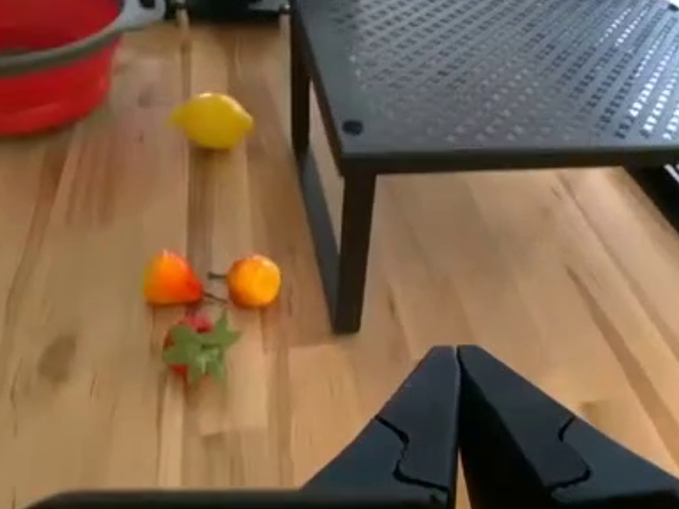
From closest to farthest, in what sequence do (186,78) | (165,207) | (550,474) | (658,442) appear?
(550,474), (658,442), (165,207), (186,78)

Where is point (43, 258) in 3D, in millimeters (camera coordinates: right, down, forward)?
(-184, 3, 386)

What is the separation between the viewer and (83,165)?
456 millimetres

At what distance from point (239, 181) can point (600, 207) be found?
299 millimetres

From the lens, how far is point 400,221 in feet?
1.433

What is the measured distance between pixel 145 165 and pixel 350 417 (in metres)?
0.264

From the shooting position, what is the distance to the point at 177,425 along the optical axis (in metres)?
0.310

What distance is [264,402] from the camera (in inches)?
12.65

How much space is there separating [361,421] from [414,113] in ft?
0.546

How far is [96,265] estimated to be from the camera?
1.264 feet

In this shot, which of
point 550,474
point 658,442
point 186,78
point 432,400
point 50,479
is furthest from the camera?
point 186,78

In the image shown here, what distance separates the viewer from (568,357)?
35.4 centimetres

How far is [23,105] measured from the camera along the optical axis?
0.441 m

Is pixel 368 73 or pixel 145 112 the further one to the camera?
pixel 145 112

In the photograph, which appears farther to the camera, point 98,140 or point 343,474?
point 98,140

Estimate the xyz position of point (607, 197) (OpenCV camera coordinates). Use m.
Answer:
(0.236, -0.051, 0.483)

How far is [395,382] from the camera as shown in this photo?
0.335 m

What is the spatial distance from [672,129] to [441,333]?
0.180 meters

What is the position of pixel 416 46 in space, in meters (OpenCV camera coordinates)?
(0.047, -0.123, 0.341)

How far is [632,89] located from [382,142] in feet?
0.577

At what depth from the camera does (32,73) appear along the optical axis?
0.416 meters

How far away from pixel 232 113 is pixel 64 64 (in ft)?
0.378

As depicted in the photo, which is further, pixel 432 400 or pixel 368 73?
pixel 368 73
